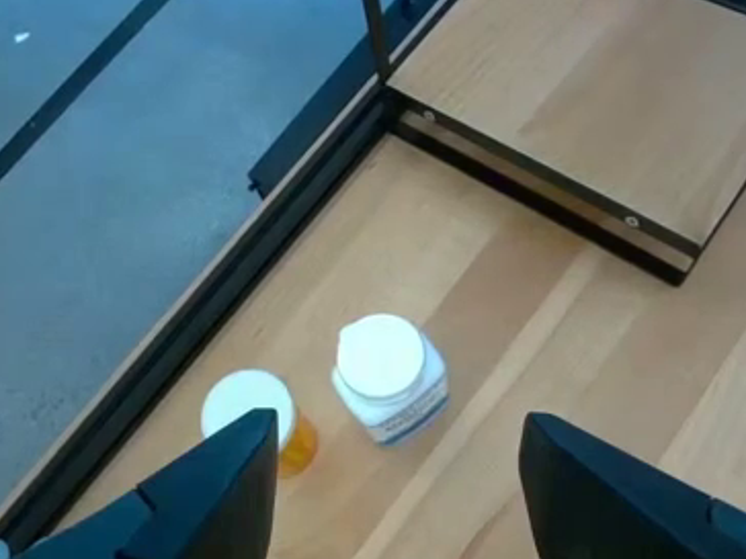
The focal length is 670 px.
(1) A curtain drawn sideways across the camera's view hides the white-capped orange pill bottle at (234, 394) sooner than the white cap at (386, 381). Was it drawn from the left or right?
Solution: left
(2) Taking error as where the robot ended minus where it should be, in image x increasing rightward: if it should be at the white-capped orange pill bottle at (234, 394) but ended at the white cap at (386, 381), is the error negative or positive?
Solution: positive
